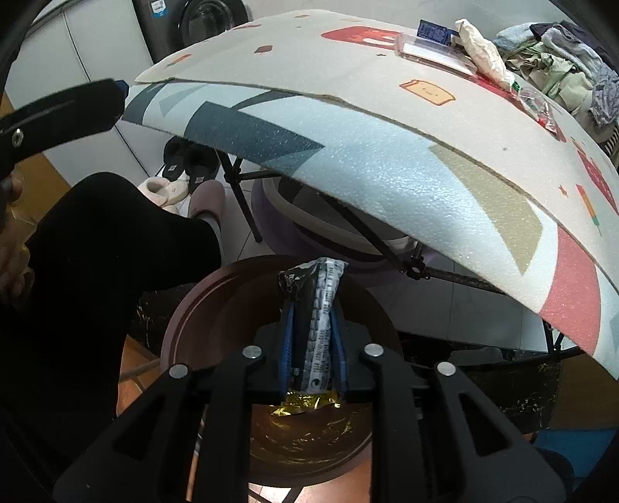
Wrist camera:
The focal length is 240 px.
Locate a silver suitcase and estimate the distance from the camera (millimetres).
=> This photo doesn't show any silver suitcase.
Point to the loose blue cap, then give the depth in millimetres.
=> The camera can't see the loose blue cap from here.
Find a round brown bin and give the pixel.
=> [186, 321]
